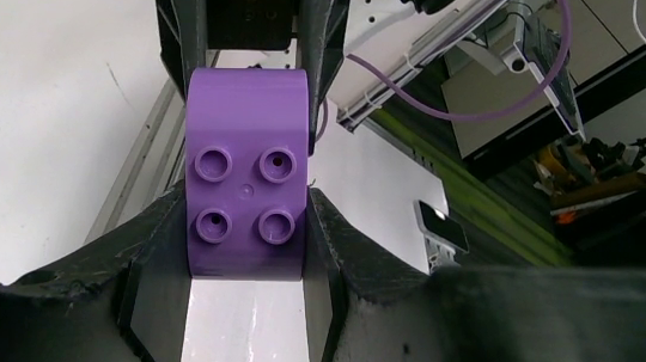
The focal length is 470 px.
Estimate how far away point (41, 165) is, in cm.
51.0
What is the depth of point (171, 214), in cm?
11.4
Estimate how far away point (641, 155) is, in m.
3.98
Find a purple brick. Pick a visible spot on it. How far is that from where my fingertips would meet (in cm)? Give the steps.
Where the fingertips would meet: pixel (247, 194), depth ≈ 14.9 cm
Purple brick: pixel (247, 142), depth ≈ 12.3 cm
Ahead = object depth − fingertip depth = 12.3 − 14.9 = -2.6 cm
Right of the fingertips ≈ 0.1 cm
Down from the fingertips ≈ -1.6 cm
Straight-line distance = √(ahead² + right² + down²) = √((-2.6)² + 0.1² + (-1.6)²) = 3.1 cm
